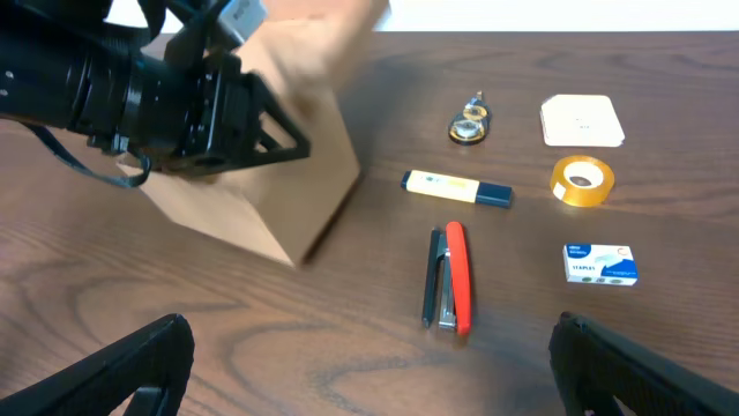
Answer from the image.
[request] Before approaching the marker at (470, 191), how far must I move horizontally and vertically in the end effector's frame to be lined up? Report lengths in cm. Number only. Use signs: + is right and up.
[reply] [+10.6, -7.6]
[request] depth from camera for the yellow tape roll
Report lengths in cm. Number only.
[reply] 37.3
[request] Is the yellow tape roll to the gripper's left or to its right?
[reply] right
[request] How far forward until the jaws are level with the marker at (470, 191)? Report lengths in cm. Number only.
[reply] 28.9
